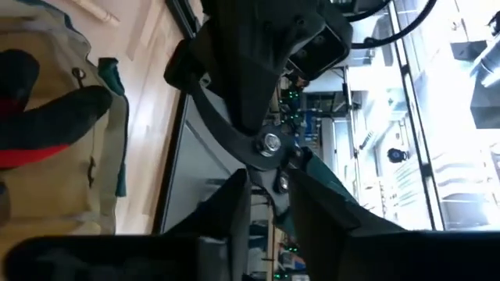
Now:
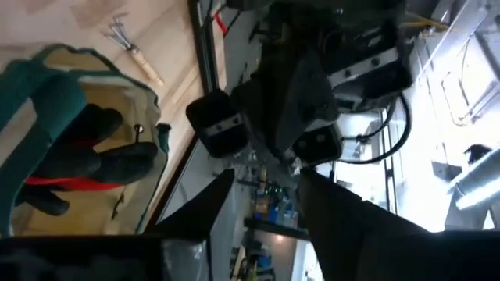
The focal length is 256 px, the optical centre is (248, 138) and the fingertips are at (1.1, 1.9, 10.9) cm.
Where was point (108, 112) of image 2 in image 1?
[12, 57]
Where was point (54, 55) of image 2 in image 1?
out of view
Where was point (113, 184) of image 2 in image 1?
[54, 147]
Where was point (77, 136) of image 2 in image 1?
out of view
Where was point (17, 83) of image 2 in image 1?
out of view
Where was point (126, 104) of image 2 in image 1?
[44, 44]
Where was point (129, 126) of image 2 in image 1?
[64, 72]
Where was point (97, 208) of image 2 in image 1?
[71, 179]
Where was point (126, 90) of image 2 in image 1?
[31, 21]
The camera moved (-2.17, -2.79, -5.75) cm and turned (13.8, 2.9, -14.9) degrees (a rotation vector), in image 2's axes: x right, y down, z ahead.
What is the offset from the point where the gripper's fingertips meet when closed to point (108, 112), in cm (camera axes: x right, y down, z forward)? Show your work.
Same point in image 1: (12, 57)
Lens distortion: small
Without the rotation = (12, 57) rotated by (-13.8, -2.9, 14.9) degrees = (26, 61)
Parallax in x = 26 - 108 = -82 px
Pixels from centre = 26 - 248 = -222 px
Depth = (focal length · move right - pixels from centre · move ahead) / parallax = (256 · (-2.17) - (-222) · (-5.75)) / (-82) = (-555.52 - 1276.5) / (-82) = -1832.02 / (-82) = 22.3 cm
Right of the camera = (x - centre x) · depth / focal length = (108 - 248) · 22.3 / 256 = -12.2 cm
Down from the camera = (y - centre y) · depth / focal length = (112 - 138) · 22.3 / 256 = -2.3 cm
From the fingertips = (right, down, depth) - fingertips = (-12.2, -2.3, 22.3) - (1.1, 1.9, 10.9) = (-13.3, -4.2, 11.4) cm
Would closing now pinch that exact spot? no
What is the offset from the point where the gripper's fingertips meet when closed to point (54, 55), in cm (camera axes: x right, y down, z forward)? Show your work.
Same point in image 1: out of view, so can't triangulate
Depth by eye ≈ 18.0 cm
Right of the camera ≈ -13.9 cm
Down from the camera ≈ -5.9 cm
From the fingertips = (right, down, depth) - fingertips = (-13.9, -5.9, 18.0) - (1.1, 1.9, 10.9) = (-15.0, -7.8, 7.1) cm
Would closing now pinch that exact spot? no
